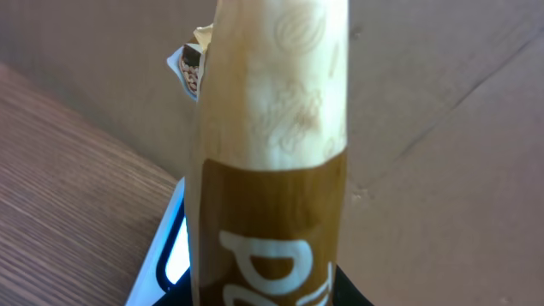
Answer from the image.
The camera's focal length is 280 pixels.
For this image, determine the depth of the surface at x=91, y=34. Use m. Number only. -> 0.275
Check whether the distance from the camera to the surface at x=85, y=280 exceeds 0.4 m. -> no
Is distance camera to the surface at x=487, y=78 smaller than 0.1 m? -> no
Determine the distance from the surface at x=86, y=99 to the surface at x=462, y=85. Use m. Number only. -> 0.372
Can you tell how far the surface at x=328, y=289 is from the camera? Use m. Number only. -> 0.062
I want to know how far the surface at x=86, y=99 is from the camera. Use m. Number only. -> 0.315
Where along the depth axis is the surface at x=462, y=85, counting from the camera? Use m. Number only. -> 0.206
